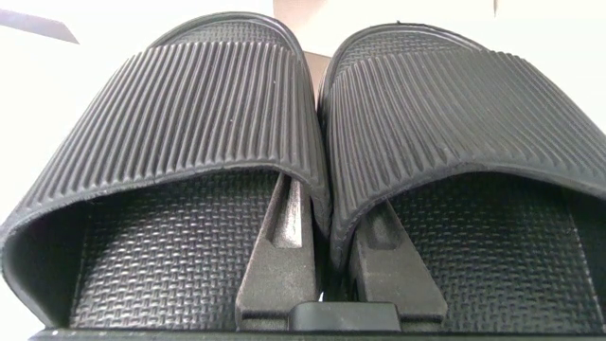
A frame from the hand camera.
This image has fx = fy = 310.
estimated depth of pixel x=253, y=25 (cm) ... 15.7
